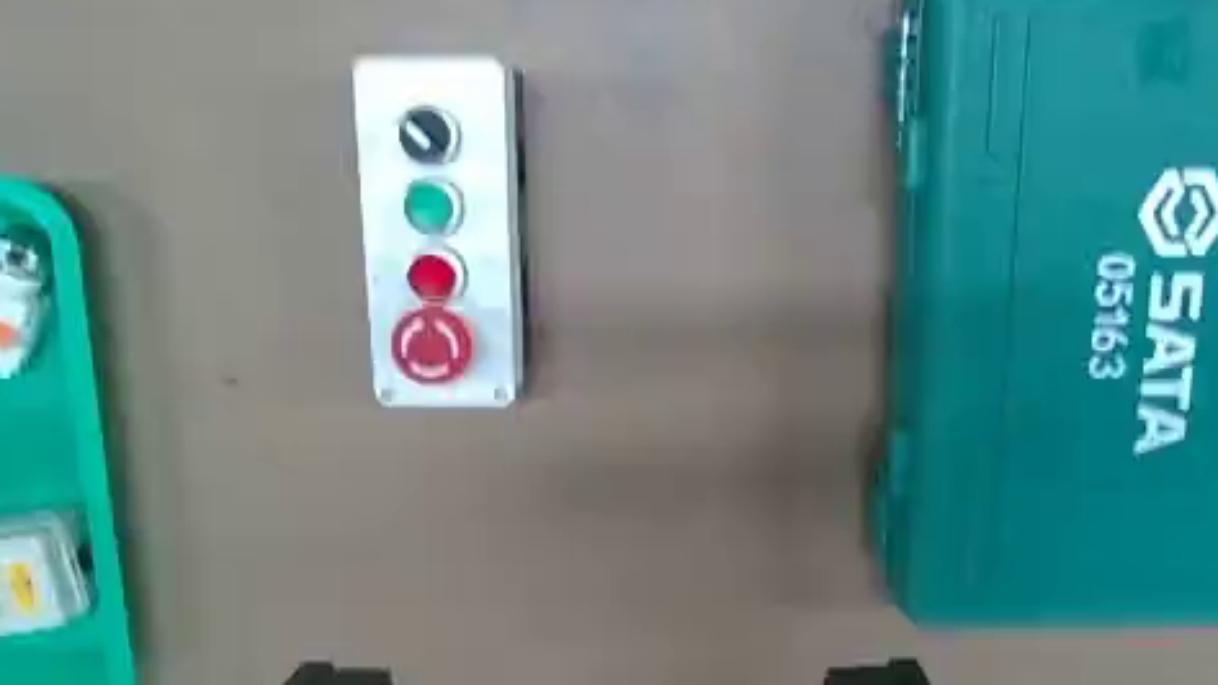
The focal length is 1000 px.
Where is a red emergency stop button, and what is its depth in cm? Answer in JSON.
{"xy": [431, 343], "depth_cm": 48.0}
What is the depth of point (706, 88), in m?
0.53
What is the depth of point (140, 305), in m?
0.56
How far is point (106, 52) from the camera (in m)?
0.53
